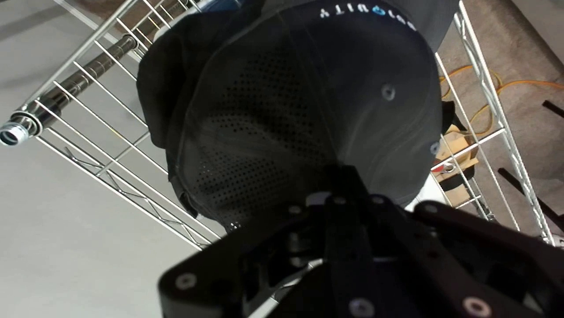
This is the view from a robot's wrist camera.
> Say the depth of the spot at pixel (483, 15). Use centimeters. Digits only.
122.0
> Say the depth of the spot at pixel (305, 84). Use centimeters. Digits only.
16.8
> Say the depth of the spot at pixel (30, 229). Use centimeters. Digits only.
56.1
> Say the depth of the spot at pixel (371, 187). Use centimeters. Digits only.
17.9
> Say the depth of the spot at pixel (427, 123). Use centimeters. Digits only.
18.2
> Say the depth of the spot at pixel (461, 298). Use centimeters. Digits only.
7.1
